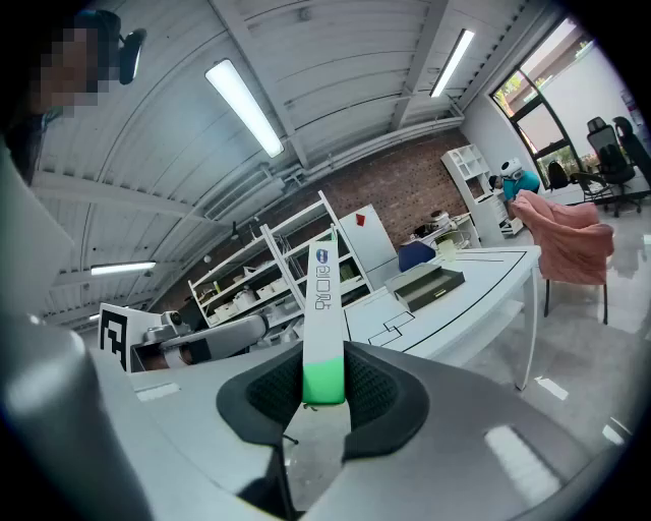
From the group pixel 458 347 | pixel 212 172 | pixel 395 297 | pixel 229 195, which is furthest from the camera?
pixel 229 195

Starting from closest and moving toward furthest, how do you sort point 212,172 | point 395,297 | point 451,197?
point 395,297 < point 212,172 < point 451,197

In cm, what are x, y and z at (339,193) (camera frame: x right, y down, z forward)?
(25.4, -134.4, 272.9)

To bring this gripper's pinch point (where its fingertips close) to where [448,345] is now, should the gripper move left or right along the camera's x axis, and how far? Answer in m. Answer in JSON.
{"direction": "right", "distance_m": 0.290}

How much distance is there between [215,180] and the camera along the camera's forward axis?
1829mm

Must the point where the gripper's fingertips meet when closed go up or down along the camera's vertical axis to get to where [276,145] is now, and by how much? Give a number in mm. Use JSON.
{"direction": "up", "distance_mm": 1434}

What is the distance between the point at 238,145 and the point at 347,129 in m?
1.824

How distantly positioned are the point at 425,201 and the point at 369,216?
1.461m

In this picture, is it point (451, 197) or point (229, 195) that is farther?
point (451, 197)

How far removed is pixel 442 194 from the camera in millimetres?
2473

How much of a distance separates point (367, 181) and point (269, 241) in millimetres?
2104

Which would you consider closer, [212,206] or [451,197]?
[212,206]

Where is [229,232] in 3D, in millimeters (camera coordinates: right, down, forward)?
(-2083, -707, 2969)

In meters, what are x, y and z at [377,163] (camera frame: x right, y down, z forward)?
(1.021, -1.996, 2.601)

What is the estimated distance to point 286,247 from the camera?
109.41 inches

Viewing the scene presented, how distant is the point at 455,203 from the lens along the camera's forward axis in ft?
8.039

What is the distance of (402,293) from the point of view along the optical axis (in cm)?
61.6

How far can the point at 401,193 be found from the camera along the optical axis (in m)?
2.584

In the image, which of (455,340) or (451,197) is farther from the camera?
(451,197)

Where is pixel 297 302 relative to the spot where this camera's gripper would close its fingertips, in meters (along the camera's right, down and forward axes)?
(-0.423, 0.520, 2.177)

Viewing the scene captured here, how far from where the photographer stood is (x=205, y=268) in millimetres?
3153

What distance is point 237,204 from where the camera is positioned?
2289 mm

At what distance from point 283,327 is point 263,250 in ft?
4.913

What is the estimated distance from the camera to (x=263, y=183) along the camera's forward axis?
219.4cm

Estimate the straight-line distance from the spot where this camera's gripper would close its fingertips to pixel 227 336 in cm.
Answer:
8.9

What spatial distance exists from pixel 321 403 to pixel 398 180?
10.931ft

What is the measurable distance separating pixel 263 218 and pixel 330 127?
203.1cm
